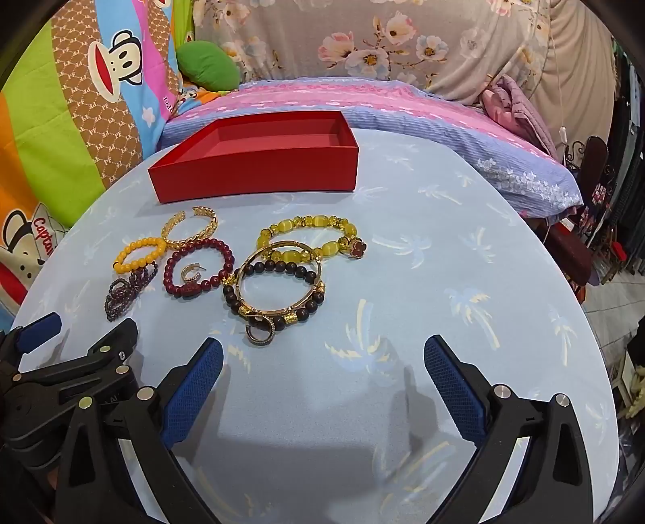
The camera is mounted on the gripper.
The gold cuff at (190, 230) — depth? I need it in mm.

Approx. 218 mm.

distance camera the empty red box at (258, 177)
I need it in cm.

Approx. 24.3 cm.

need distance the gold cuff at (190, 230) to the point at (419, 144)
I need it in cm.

Approx. 41.9 cm.

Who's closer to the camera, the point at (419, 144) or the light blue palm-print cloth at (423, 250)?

The light blue palm-print cloth at (423, 250).

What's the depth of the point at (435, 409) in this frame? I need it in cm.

Approx. 11.2 cm.

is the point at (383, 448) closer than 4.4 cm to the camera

No.

